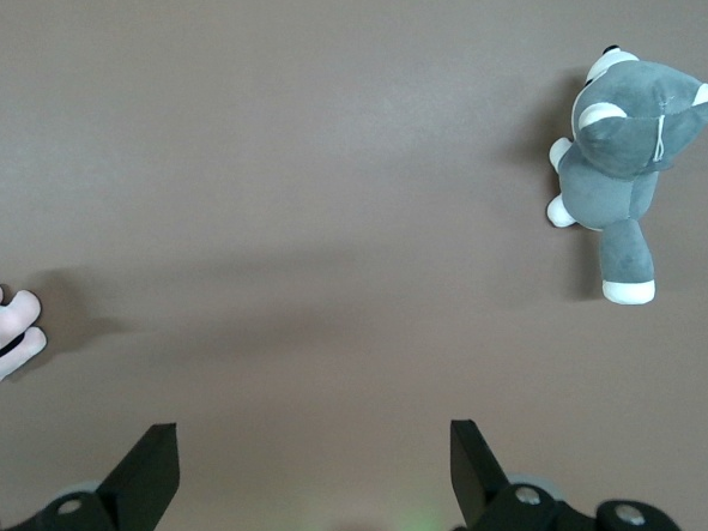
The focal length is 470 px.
From the camera, how far is the surface at (495, 83)? [cm] Roughly is fine. Number only. 58
distance camera the surface at (560, 362)
[cm] Roughly is fine. Number only. 64
Depth estimate for the surface at (678, 484), please. [cm] Roughly is fine. Number only. 67
